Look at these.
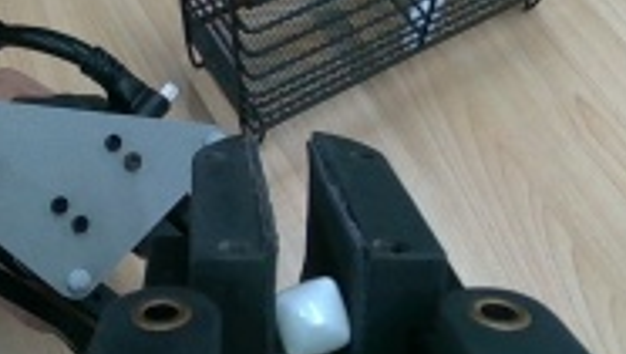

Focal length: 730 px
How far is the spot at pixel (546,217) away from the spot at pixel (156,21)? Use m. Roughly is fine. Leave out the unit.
0.25
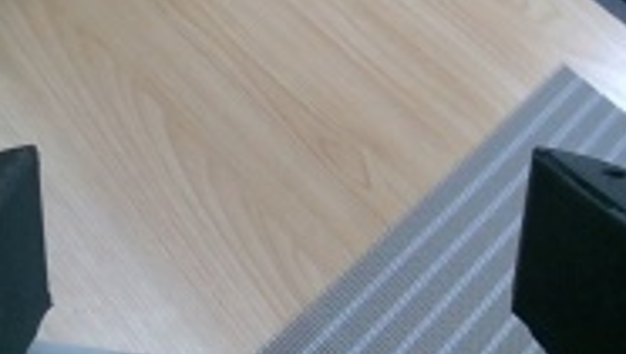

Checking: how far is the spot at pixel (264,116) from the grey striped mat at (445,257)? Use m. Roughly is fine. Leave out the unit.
0.10
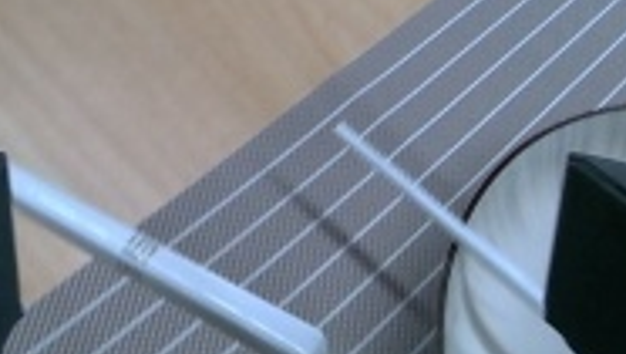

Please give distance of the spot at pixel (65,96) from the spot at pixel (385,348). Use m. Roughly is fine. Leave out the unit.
0.14
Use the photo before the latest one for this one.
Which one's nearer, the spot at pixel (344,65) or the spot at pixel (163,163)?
spot at pixel (163,163)
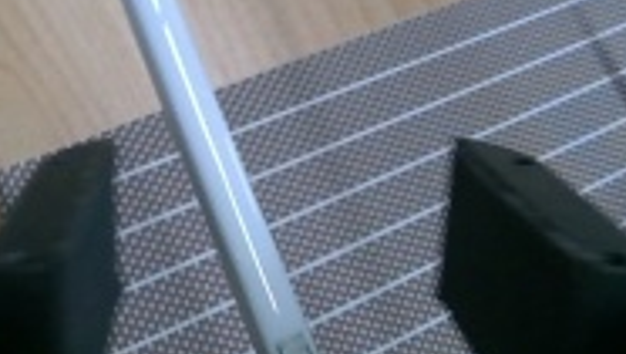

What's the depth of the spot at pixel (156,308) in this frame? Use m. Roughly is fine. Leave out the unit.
0.17
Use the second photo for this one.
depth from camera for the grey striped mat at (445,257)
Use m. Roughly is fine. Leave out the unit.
0.34
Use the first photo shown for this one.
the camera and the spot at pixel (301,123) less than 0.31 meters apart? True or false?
False
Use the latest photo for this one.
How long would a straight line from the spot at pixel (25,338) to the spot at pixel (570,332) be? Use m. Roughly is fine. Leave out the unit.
0.05
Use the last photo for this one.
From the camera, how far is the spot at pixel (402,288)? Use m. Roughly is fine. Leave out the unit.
0.19
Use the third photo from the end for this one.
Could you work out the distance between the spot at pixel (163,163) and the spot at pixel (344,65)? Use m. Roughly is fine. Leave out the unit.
0.11
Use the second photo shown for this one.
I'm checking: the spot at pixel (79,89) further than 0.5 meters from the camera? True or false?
False
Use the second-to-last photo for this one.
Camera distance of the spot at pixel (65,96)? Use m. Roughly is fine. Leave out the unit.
0.26
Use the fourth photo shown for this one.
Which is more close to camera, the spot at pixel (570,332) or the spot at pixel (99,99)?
spot at pixel (570,332)
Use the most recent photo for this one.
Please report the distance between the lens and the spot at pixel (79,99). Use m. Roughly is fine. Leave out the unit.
0.18
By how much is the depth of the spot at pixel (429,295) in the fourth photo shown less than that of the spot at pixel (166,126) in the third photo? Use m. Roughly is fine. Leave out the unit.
0.06
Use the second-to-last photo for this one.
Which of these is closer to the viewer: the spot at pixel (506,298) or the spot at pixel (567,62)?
spot at pixel (506,298)
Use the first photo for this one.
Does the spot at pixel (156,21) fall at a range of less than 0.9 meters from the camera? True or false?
True
